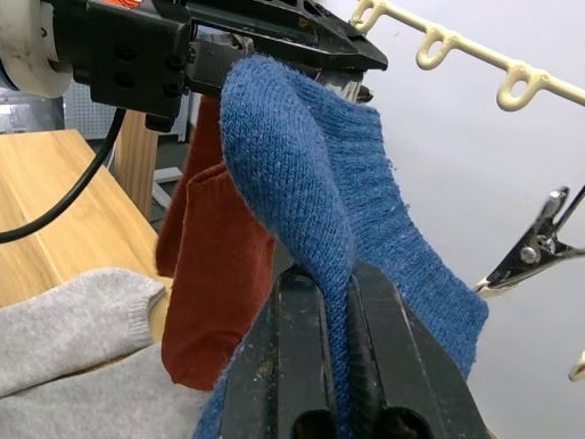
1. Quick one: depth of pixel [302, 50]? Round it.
16cm
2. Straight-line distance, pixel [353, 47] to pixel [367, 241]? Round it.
8cm
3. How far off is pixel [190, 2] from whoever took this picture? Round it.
15cm
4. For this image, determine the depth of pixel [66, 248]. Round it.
41cm
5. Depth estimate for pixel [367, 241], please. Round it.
13cm
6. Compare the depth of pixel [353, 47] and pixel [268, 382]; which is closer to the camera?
pixel [268, 382]
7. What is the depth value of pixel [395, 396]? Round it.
6cm
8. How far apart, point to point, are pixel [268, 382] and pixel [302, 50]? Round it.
13cm
